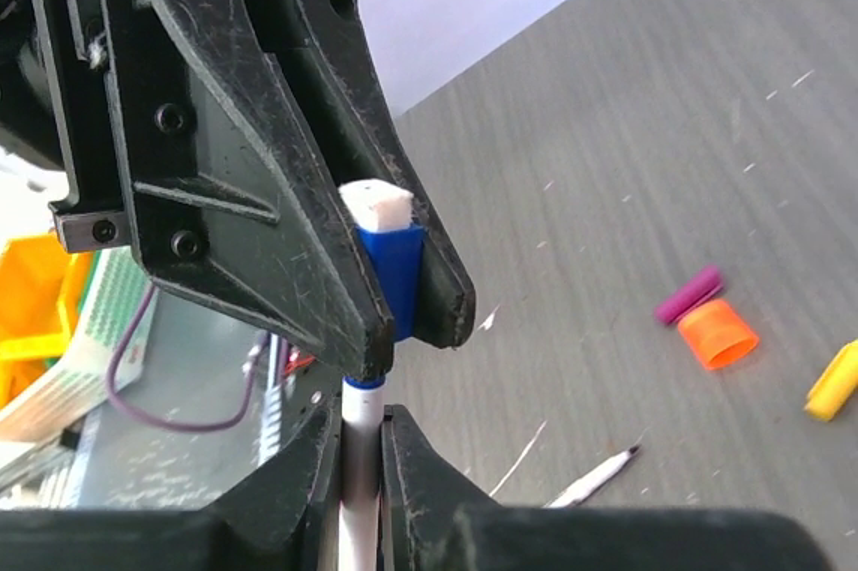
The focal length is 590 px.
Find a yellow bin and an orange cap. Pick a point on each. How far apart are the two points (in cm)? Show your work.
Yellow bin: at (26, 315), depth ≈ 79.2 cm
Orange cap: at (719, 337), depth ≈ 30.7 cm
Gap in the image plane ≈ 65.0 cm
Depth gap = 79.2 - 30.7 = 48.5 cm
Straight-line distance = √(gap in the image plane² + depth gap²) = √(65.0² + 48.5²) = 81.1 cm
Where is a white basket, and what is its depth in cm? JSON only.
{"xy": [66, 393], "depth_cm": 74.6}
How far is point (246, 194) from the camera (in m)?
0.12
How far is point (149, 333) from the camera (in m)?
0.81
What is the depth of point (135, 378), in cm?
76.5
